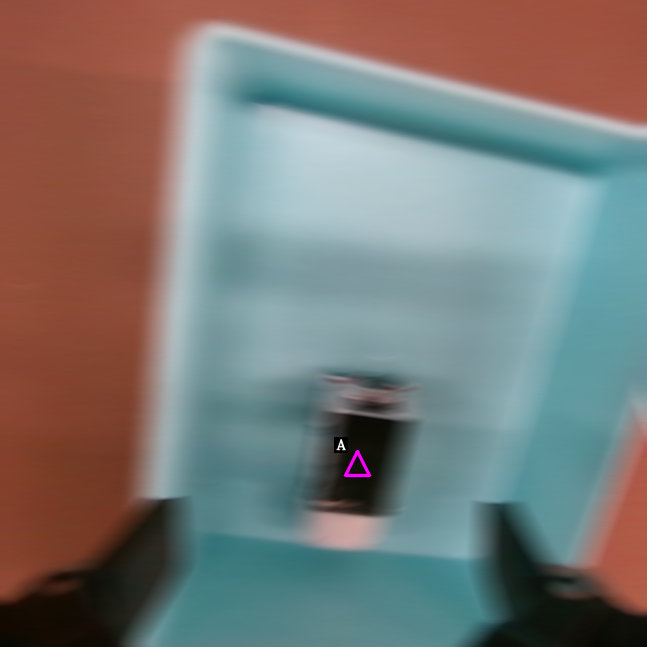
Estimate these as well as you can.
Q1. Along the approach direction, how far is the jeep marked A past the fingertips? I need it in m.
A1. 0.143

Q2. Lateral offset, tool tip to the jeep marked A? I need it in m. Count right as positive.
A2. 0.004

